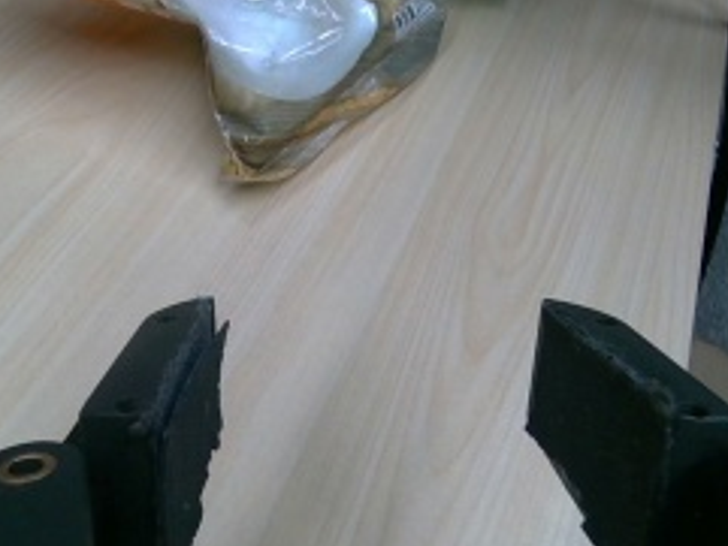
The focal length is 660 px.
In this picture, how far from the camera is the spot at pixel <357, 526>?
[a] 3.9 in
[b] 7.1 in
[b]
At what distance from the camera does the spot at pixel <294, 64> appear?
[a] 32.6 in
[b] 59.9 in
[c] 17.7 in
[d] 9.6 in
[d]
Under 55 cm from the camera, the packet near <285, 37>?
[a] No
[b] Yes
[b]
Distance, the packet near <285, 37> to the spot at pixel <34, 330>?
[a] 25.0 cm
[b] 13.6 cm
[b]
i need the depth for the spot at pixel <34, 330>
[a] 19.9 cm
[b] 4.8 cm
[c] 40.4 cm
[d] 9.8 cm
[a]
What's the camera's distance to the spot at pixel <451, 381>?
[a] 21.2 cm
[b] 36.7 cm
[a]
